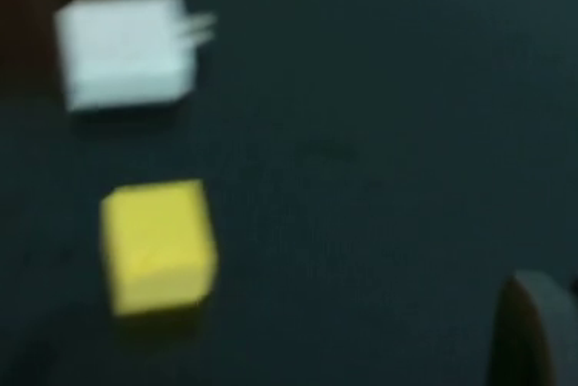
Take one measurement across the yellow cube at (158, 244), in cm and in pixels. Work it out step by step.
Real size ≈ 5.1 cm
Edge pixels: (148, 186), (169, 308)
Size in pixels = √((169 − 148)² + (308 − 186)²) = 124 px
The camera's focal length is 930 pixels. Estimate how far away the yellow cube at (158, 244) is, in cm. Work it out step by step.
Depth = focal length × real size / size in pixels = 930 × 5.1 / 124 = 38.2 cm
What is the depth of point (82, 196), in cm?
40.7
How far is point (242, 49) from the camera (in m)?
0.469
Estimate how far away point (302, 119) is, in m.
0.447
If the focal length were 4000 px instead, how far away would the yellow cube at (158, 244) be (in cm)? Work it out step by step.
Depth = focal length × real size / size in pixels = 4000 × 5.1 / 124 = 164.5 cm
